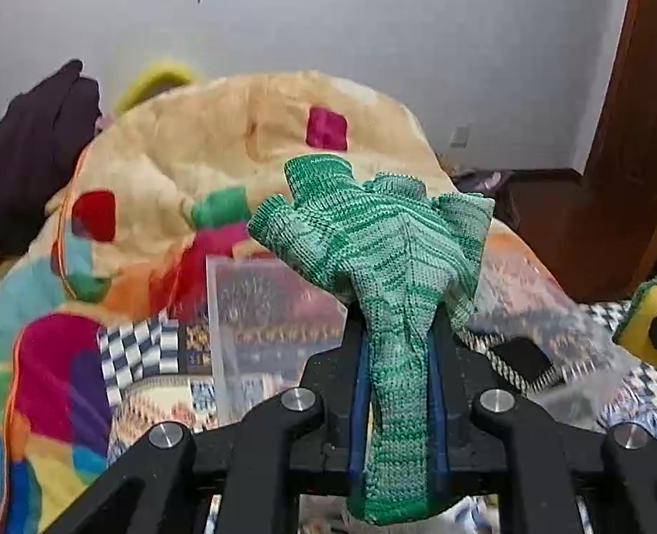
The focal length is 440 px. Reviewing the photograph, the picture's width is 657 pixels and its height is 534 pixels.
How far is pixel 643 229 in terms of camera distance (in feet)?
5.733

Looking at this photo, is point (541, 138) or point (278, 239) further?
point (541, 138)

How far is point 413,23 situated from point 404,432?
1753 millimetres

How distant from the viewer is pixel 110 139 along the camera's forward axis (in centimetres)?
73.2

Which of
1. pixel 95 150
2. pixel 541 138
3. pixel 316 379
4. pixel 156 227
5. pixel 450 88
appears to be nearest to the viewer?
pixel 316 379

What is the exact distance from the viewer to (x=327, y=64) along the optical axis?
5.042 ft

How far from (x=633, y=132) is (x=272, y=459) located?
2.360m

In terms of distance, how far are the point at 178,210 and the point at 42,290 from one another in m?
0.255

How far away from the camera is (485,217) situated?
13.6 centimetres

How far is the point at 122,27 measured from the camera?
1.242m

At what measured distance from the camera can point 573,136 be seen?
6.826ft

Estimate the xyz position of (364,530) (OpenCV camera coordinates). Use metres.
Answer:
(0.013, 0.145, 0.207)

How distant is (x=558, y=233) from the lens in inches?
70.69

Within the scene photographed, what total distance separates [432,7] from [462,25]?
16.6cm

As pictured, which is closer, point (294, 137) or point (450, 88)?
point (294, 137)

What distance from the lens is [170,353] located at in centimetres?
31.3

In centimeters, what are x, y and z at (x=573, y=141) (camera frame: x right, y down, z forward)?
(136.9, -68.4, 209.9)

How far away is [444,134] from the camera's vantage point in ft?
6.112

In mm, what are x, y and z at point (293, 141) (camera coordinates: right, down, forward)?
(-68, -226, 775)

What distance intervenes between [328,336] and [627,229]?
210.2 cm

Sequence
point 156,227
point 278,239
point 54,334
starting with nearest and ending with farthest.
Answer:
point 278,239 < point 54,334 < point 156,227

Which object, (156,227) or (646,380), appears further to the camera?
(156,227)

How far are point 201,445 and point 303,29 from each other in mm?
1623
